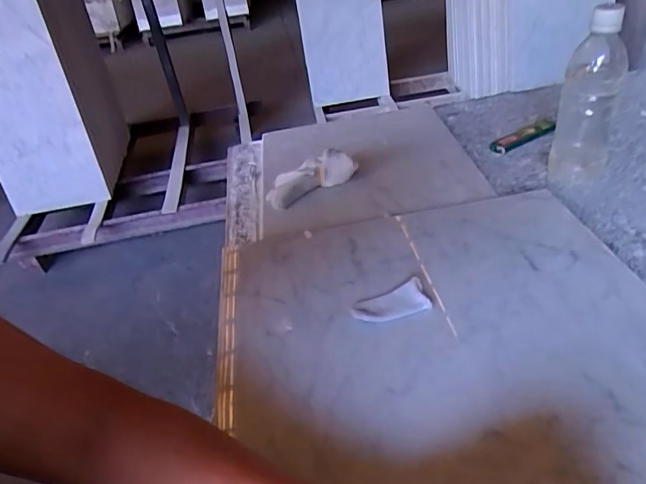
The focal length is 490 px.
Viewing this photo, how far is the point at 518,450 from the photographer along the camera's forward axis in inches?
13.29

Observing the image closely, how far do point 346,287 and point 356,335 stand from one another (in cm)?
6.5

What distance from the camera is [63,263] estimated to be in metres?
2.042

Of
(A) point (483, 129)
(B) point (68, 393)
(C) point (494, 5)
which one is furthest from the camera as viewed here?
(C) point (494, 5)

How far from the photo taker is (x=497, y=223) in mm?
551

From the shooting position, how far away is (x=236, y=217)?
68.0 centimetres

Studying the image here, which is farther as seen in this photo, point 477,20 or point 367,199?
point 477,20

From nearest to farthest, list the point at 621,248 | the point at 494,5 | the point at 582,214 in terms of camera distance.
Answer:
the point at 621,248 → the point at 582,214 → the point at 494,5

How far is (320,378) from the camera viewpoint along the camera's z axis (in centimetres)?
41.1

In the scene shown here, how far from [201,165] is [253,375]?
206.6 cm

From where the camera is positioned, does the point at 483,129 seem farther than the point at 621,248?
Yes

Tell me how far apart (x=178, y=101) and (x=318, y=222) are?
2.387m

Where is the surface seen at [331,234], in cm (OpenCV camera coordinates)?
(1.0, -0.8, 57.1)

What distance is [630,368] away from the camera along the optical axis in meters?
0.375

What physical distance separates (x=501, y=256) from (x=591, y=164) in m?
0.219

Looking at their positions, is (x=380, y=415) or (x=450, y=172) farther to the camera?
(x=450, y=172)

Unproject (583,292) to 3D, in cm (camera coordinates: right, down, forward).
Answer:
(23.9, 4.6, 44.5)

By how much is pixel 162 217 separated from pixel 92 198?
0.997 ft

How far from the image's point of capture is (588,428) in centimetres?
34.4

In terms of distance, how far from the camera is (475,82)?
7.606 feet

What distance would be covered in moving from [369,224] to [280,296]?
0.152m

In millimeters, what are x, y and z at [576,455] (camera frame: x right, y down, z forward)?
(172, 145, 330)

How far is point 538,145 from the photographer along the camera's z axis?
2.343 ft
